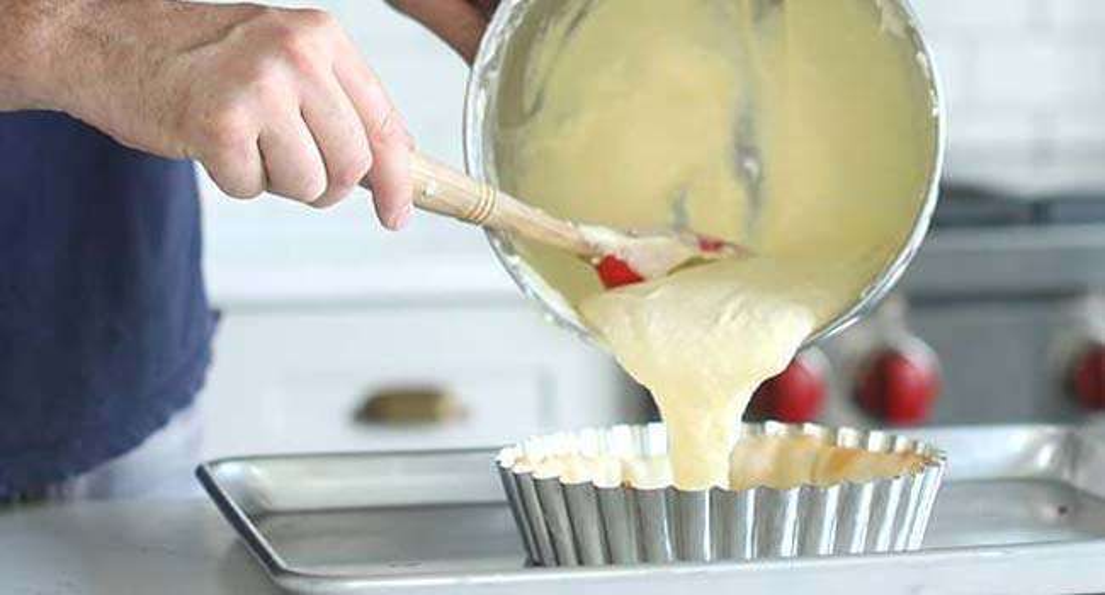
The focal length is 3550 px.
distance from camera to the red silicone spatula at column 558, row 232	180.2 centimetres.
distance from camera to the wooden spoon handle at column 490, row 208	174.8 centimetres.
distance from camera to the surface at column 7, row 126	208.6 centimetres.
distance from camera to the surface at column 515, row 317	269.0 centimetres.
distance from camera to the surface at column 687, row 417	178.8 centimetres.
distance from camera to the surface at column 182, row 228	216.2 centimetres.
